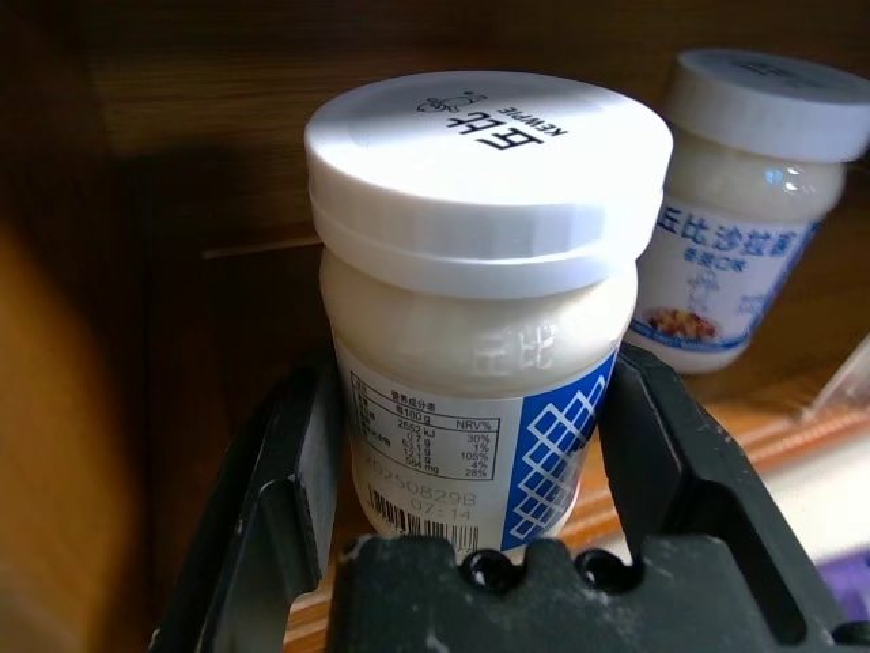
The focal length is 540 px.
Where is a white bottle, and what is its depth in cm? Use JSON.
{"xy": [484, 203], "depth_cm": 5.9}
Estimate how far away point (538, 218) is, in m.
0.061
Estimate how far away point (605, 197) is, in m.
0.063
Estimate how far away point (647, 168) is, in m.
0.067
